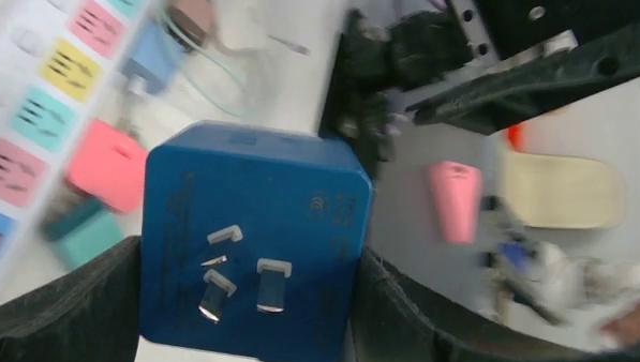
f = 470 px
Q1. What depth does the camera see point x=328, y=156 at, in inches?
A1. 5.2

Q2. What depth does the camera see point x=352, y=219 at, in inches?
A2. 4.8

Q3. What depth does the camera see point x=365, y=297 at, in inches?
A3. 4.7

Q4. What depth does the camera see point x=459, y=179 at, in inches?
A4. 31.2

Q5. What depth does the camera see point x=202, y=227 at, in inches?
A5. 4.7

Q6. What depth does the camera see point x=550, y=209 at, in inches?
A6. 80.0

